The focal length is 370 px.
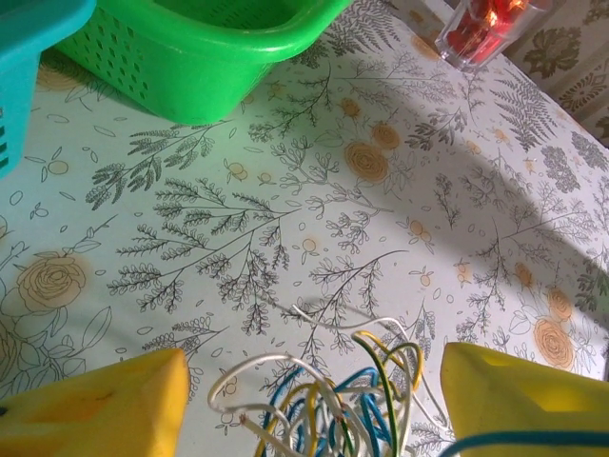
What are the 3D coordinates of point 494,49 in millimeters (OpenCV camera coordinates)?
(206, -199, 405)

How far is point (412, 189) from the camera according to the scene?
30.2 centimetres

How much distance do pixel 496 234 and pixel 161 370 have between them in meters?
0.307

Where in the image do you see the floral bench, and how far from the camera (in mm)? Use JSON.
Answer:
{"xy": [285, 190], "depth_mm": 252}

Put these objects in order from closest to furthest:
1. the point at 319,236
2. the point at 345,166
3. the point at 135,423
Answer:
the point at 135,423
the point at 319,236
the point at 345,166

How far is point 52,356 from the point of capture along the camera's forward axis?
0.529ft

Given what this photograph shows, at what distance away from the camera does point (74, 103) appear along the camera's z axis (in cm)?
22.0

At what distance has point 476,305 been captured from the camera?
271 millimetres

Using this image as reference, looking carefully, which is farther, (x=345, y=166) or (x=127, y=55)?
(x=345, y=166)

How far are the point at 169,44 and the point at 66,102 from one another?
0.113 meters

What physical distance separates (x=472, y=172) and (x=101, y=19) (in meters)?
0.308

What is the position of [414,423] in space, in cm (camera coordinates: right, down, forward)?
(6.1, 11.1, 21.1)

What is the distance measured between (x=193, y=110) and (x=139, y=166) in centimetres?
4.6

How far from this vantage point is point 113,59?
0.197m

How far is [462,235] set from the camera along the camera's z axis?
0.985 feet

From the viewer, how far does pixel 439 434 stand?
0.214m

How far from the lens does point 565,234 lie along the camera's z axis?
1.173 feet

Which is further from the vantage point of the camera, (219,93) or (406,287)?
(406,287)
